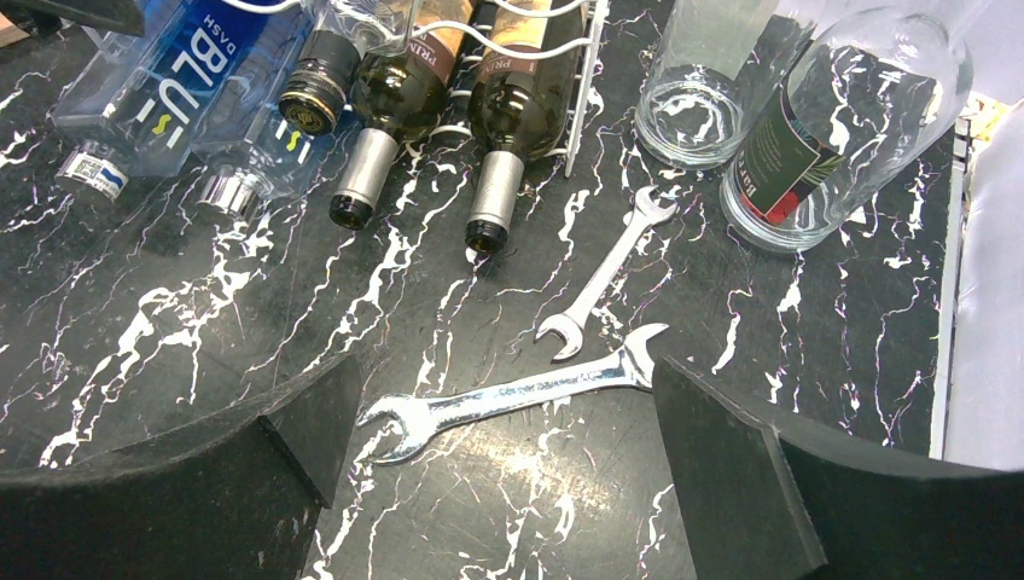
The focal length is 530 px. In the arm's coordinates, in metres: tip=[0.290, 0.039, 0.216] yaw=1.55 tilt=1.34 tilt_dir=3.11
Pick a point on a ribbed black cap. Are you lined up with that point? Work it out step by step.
Ribbed black cap: at (484, 235)
Spot straight below the gripper: (487, 469)
Gap right in the picture ≈ -0.005 m
Gap up in the picture ≈ 0.140 m
Picture right, in the arm's axes = (cos(yaw), sin(yaw)) = (cos(1.55), sin(1.55)) = (0.021, 1.000)
Picture up, in the arm's axes = (-sin(yaw), cos(yaw)) = (-1.000, 0.021)
Move = gap right · picture right + gap up · picture up = -0.005 · (0.021, 1.000) + 0.140 · (-1.000, 0.021) = (-0.140, -0.002) m
Goal = tip + move = (0.290, 0.039) + (-0.140, -0.002) = (0.150, 0.037) m
Distance to move = √((-0.140)² + (-0.002)²) = 0.140 m
Lined up (within 0.02 m)? 0.140 ≥ 0.02, so no
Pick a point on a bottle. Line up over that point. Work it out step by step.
Bottle: at (521, 97)
Spot straight below the gripper: (487, 469)
Gap right in the picture ≈ 0.019 m
Gap up in the picture ≈ 0.240 m
Picture right, in the arm's axes = (cos(yaw), sin(yaw)) = (cos(1.55), sin(1.55)) = (0.021, 1.000)
Picture up, in the arm's axes = (-sin(yaw), cos(yaw)) = (-1.000, 0.021)
Move = gap right · picture right + gap up · picture up = 0.019 · (0.021, 1.000) + 0.240 · (-1.000, 0.021) = (-0.240, 0.024) m
Goal = tip + move = (0.290, 0.039) + (-0.240, 0.024) = (0.050, 0.063) m
Distance to move = √((-0.240)² + 0.024²) = 0.241 m
Lined up before moving (within 0.02 m)? 0.241 ≥ 0.02, so no
